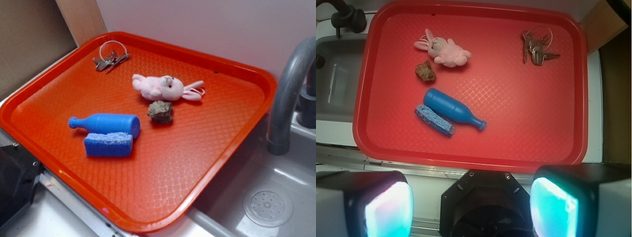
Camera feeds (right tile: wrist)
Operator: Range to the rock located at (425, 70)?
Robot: 273 mm
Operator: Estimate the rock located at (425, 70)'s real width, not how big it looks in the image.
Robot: 28 mm
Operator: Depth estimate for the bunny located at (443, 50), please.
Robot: 271 mm
